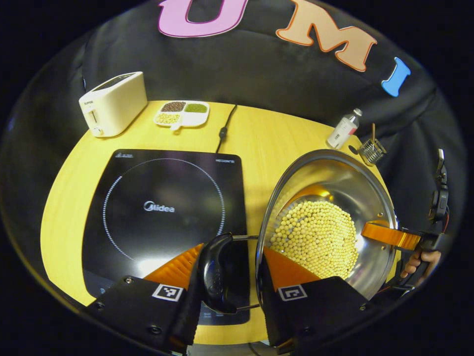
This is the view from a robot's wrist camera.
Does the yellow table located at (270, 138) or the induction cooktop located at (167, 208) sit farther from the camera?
the yellow table
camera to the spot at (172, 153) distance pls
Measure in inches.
around 10.8 in
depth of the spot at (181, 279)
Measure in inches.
around 3.0 in
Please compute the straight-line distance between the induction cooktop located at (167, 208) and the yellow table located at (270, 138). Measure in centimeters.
around 33.6 cm
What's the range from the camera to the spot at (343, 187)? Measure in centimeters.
around 20.7 cm
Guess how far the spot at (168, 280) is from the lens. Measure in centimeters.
around 7.3 cm
